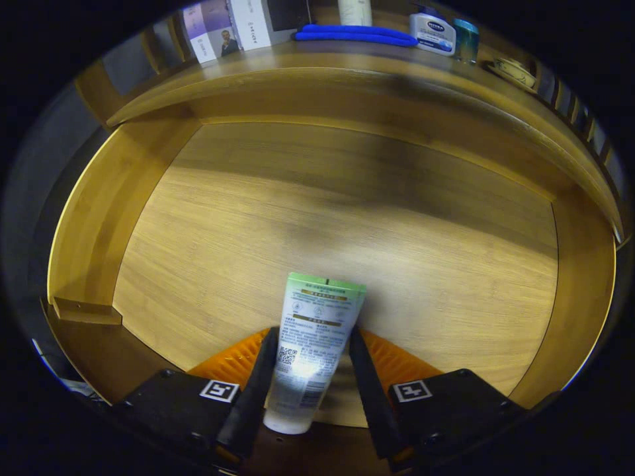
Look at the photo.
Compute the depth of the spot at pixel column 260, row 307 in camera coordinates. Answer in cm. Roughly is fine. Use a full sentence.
Looking through the camera, the spot at pixel column 260, row 307 is about 15cm away.
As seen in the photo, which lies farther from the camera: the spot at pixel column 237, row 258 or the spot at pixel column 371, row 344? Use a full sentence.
In terms of distance to the camera, between the spot at pixel column 237, row 258 and the spot at pixel column 371, row 344 the larger belongs to the spot at pixel column 237, row 258.
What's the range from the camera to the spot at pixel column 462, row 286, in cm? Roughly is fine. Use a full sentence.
The camera depth at the spot at pixel column 462, row 286 is 14cm.
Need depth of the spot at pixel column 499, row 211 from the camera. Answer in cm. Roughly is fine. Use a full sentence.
The estimated depth of the spot at pixel column 499, row 211 from the camera is 16cm.
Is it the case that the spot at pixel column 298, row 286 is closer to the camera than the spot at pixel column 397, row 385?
no
